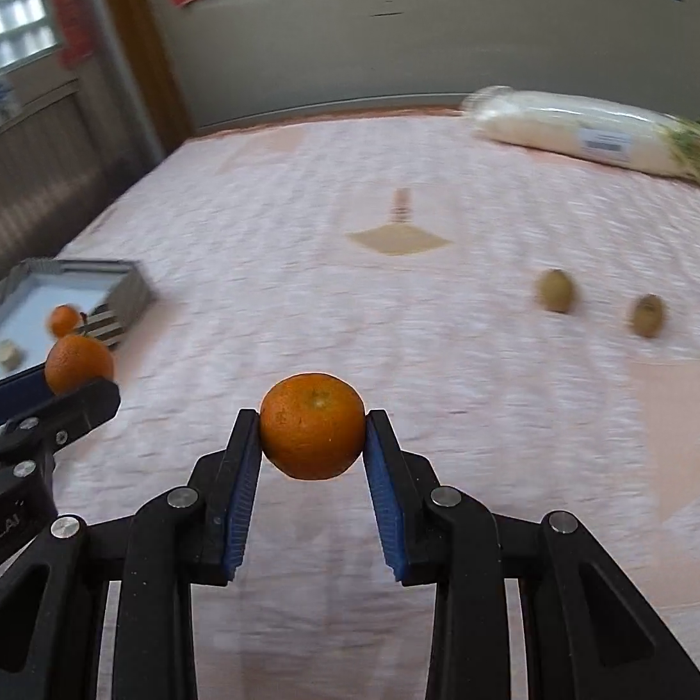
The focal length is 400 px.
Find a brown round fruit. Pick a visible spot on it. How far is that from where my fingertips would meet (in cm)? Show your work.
Where the fingertips would meet: at (307, 431), depth ≈ 12.9 cm
Brown round fruit: at (310, 415), depth ≈ 10.9 cm
Ahead = object depth − fingertip depth = 10.9 − 12.9 = -2.0 cm
Right of the fingertips ≈ 0.1 cm
Down from the fingertips ≈ -1.0 cm
Total distance = √(ahead² + right² + down²) = √((-2.0)² + 0.1² + (-1.0)²) = 2.2 cm
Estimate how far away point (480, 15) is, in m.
0.460
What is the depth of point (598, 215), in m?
0.253
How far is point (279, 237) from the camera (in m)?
0.324
